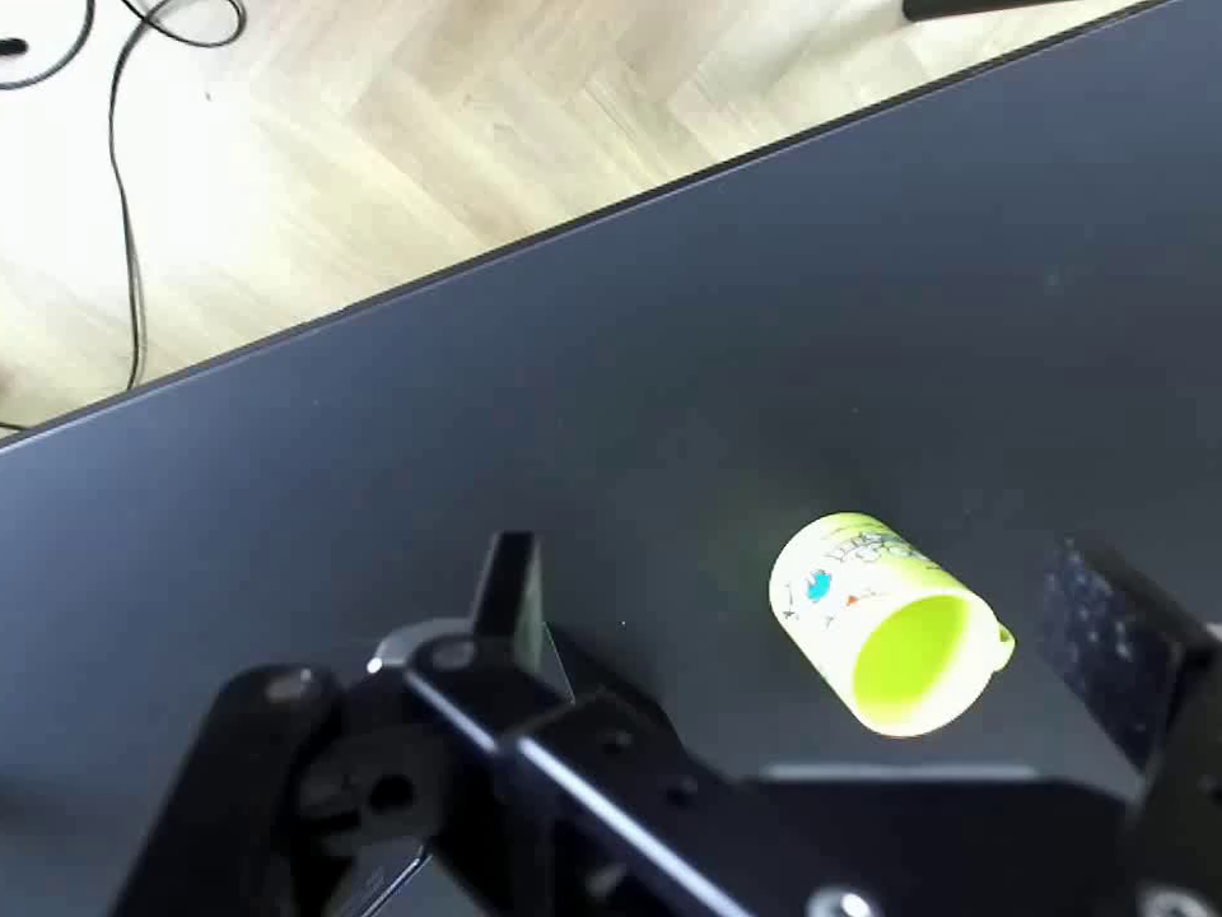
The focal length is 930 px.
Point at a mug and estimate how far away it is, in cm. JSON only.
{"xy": [840, 594], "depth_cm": 48.1}
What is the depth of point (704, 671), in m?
0.56
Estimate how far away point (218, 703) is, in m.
0.11
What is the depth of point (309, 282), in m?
1.18
